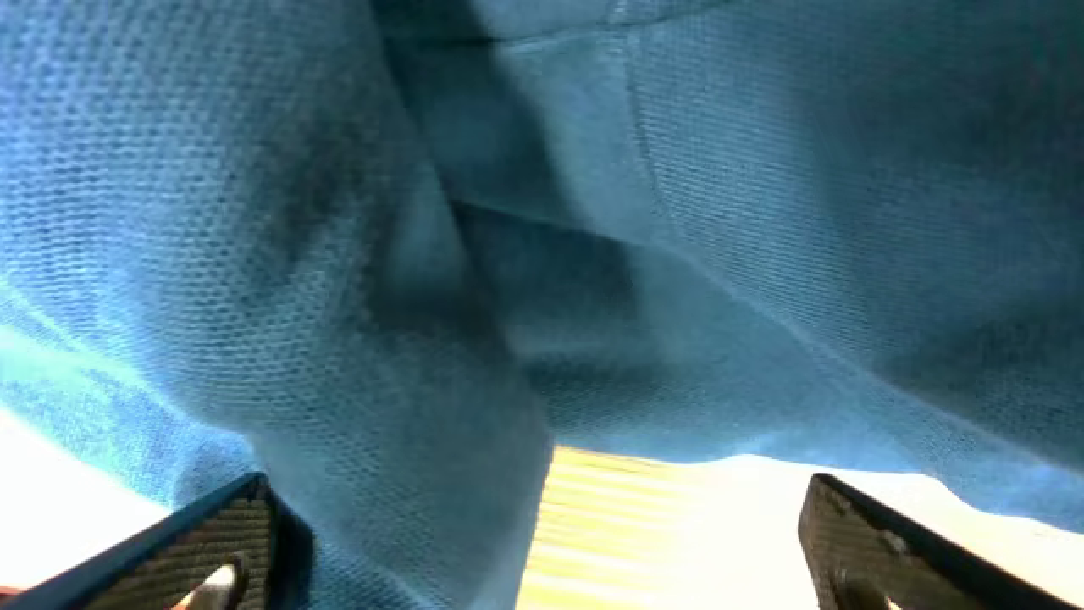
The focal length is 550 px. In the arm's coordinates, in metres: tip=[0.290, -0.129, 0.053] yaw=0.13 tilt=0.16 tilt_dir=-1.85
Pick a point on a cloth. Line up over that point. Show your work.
Cloth: pixel (532, 277)
Spot straight below the gripper: (553, 327)
Offset right in the picture: about -0.007 m
Offset up in the picture: about 0.012 m
Picture right, in the arm's axes = (cos(yaw), sin(yaw)) = (cos(0.13), sin(0.13)) = (0.992, 0.130)
Picture up, in the arm's axes = (-sin(yaw), cos(yaw)) = (-0.130, 0.992)
Move = offset right * picture right + offset up * picture up = -0.007 * (0.992, 0.130) + 0.012 * (-0.130, 0.992) = (-0.009, 0.011) m
New position = tip + move = (0.290, -0.129) + (-0.009, 0.011) = (0.281, -0.118) m
Length of the move = sqrt((-0.009)^2 + 0.011^2) = 0.014 m
Already lined up (within 0.02 m)? 0.014 < 0.02, so yes
